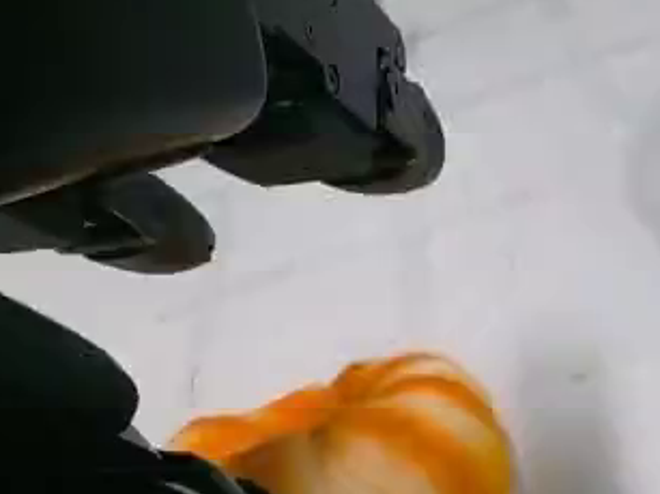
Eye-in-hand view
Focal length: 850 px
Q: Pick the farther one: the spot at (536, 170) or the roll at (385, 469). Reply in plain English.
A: That's the spot at (536, 170).
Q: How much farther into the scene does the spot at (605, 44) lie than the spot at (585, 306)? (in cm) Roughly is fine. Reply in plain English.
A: 13 centimetres.
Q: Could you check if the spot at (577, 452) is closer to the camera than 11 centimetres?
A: No.
